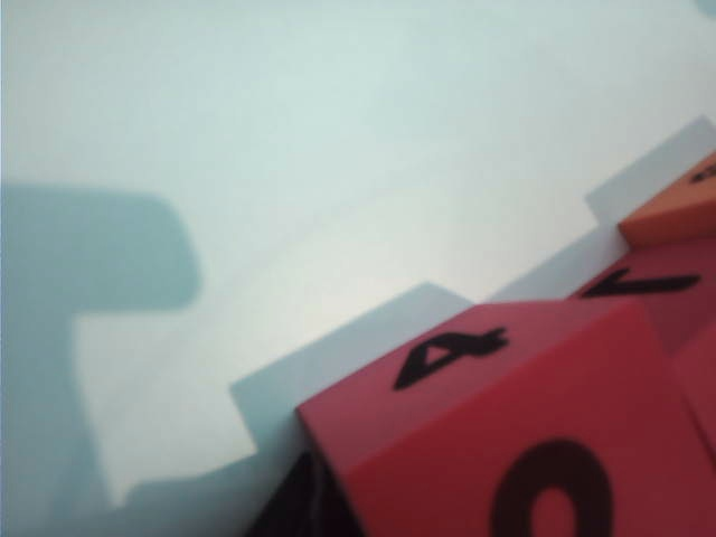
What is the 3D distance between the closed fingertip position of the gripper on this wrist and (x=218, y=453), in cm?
2.4

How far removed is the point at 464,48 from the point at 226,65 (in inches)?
2.41

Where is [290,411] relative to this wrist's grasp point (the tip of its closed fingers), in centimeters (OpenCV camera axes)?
(-0.7, -0.7, 1.5)

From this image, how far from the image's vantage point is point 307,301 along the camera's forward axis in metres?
0.114

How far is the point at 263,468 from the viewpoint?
0.107 meters

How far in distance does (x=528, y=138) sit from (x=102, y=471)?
0.126 metres

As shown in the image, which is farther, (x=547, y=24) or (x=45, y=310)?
(x=547, y=24)

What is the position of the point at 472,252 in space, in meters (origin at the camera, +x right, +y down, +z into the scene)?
(0.027, -0.004, 0.128)

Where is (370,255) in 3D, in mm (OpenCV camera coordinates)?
(1, -3, 120)

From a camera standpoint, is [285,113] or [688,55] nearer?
[285,113]

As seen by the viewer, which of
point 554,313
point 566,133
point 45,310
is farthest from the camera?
point 566,133

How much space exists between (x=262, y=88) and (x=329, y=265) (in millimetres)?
43

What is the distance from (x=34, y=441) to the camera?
0.096m

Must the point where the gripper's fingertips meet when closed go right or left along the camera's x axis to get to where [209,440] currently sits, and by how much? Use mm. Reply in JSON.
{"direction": "left", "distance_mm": 23}

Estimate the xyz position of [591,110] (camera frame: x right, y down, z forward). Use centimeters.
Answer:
(6.3, -4.5, 14.3)

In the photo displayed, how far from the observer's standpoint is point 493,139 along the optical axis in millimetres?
133

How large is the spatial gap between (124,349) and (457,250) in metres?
0.078

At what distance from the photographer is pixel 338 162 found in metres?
0.120

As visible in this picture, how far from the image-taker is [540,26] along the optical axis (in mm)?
141

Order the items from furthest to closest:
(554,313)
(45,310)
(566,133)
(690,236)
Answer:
(566,133), (690,236), (45,310), (554,313)

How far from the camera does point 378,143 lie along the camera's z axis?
0.123 metres

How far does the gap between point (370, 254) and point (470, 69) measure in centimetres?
5.7

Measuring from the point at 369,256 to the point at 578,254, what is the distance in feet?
0.193

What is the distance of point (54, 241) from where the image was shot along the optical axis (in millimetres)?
100

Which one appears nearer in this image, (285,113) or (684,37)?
(285,113)

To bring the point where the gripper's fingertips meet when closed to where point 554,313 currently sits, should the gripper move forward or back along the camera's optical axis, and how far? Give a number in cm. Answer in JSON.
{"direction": "back", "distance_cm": 1.8}

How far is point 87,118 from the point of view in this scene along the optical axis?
104 millimetres
